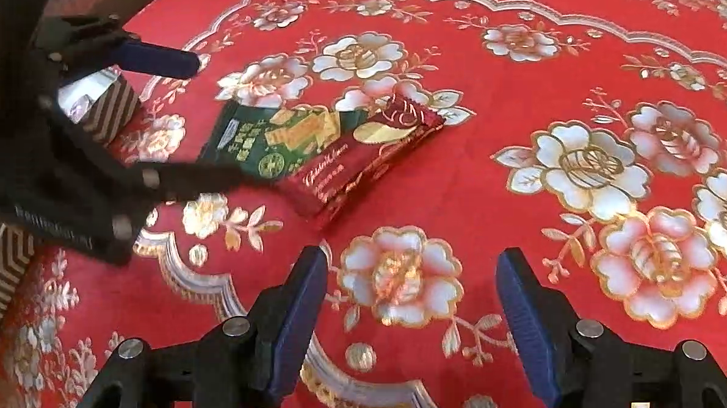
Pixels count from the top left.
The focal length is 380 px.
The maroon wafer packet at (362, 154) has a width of 28 mm.
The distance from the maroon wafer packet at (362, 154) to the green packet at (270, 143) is 55 mm.
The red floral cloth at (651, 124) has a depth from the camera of 177 mm.
